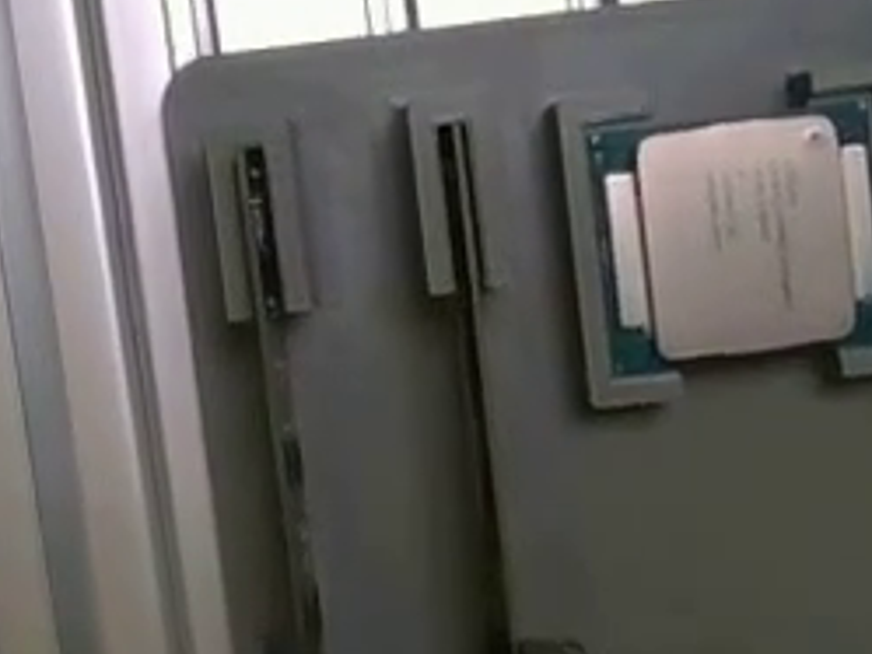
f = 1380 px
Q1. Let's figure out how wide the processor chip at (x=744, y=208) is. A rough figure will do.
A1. 4 centimeters wide.

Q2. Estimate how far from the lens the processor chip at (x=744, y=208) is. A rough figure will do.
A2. 25 centimeters or so.

